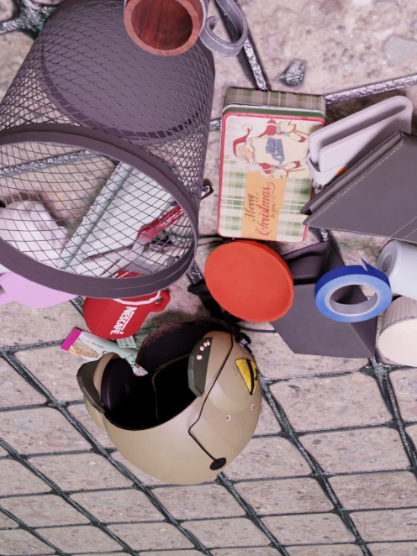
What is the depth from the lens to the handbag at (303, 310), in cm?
109.1
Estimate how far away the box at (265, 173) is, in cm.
89.6
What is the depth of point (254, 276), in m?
0.970
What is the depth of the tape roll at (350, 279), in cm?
96.6
